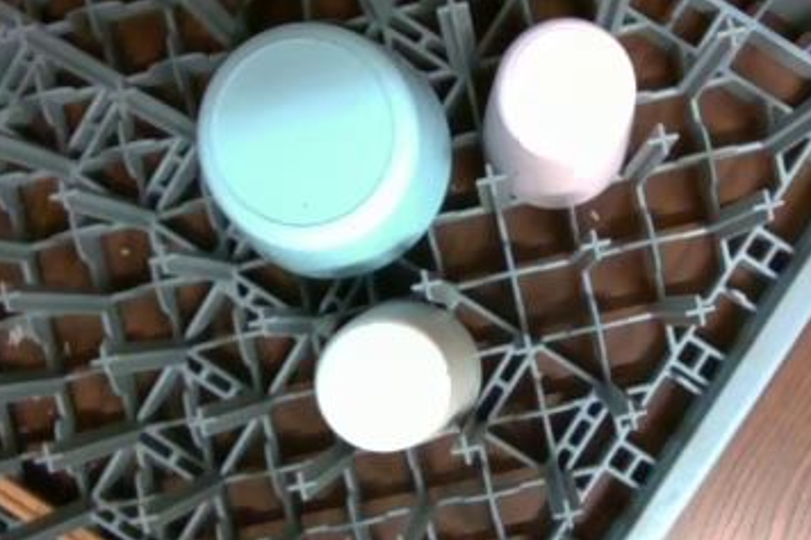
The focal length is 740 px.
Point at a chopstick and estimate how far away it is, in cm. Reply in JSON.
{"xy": [23, 504], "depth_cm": 41.3}
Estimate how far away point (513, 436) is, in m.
0.41
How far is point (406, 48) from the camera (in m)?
0.40
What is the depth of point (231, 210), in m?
0.33
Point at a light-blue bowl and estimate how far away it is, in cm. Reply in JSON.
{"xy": [322, 119], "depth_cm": 31.8}
